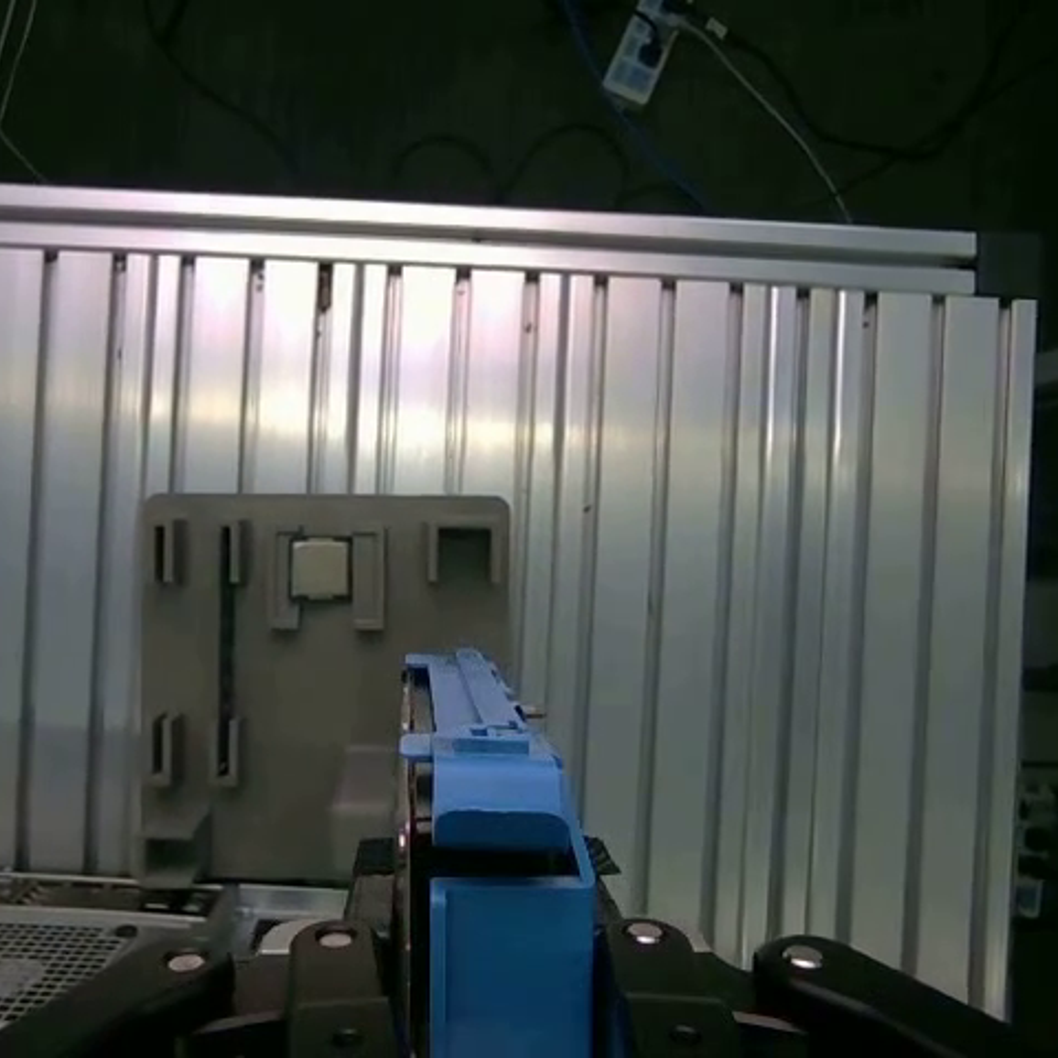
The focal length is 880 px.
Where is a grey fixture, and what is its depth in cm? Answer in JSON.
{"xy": [322, 686], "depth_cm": 49.3}
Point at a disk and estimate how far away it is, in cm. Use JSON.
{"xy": [488, 862], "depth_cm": 12.4}
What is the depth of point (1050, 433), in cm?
130.8
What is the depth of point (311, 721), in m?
0.493
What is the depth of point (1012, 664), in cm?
50.5
